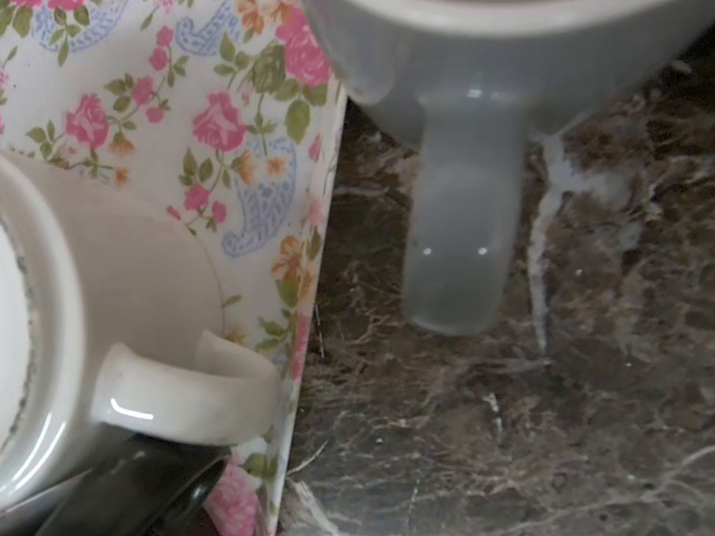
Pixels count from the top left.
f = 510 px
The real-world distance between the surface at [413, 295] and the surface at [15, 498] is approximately 3.6 inches.
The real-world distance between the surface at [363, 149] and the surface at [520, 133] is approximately 3.7 inches.
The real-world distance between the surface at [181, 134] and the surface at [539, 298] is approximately 5.0 inches.
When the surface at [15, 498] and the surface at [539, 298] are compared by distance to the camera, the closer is the surface at [15, 498].
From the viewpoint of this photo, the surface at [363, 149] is 6.7 inches away.
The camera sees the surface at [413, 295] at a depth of 3.2 inches.
